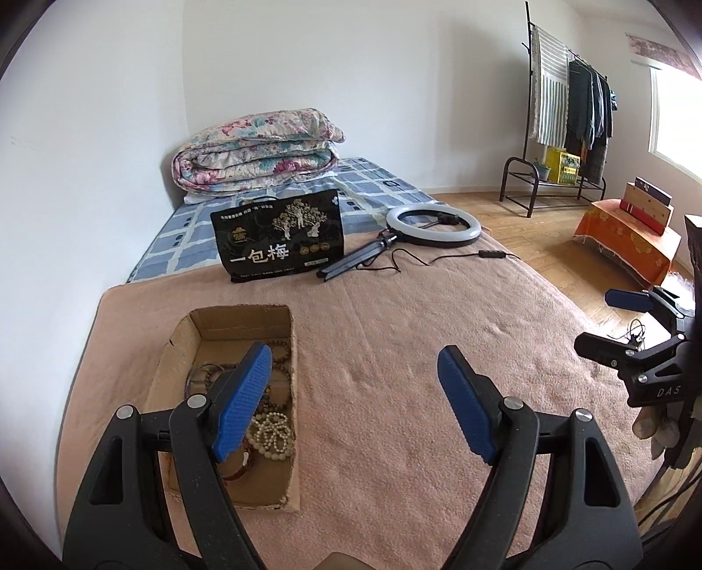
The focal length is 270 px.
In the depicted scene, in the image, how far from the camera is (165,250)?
2.184 feet

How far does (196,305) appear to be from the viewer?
44.2 centimetres

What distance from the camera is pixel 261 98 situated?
3.962ft

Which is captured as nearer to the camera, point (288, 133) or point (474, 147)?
point (288, 133)

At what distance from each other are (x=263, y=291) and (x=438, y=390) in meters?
0.339

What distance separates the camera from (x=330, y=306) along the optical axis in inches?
17.30

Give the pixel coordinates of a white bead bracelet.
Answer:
[272,439]

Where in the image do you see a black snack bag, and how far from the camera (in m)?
(281, 237), 0.476 m

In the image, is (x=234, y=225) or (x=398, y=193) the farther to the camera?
(x=398, y=193)

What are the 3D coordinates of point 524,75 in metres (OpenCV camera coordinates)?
(1.454, -1.690, 1.436)

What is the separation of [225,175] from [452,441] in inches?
44.07

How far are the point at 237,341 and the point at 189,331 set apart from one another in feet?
0.246

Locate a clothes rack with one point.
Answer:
(528, 95)

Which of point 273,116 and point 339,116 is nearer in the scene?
point 273,116

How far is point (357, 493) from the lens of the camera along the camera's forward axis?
0.671 ft

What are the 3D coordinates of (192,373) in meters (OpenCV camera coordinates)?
(-0.221, 0.134, 0.312)

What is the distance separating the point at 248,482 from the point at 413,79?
76.31 inches

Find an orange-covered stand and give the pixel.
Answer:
(628, 239)

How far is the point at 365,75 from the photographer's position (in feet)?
4.221

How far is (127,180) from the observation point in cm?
57.6

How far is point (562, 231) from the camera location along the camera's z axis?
1.418 metres

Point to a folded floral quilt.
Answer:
(259, 151)

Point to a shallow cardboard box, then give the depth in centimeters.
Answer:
(182,347), 31.6 centimeters
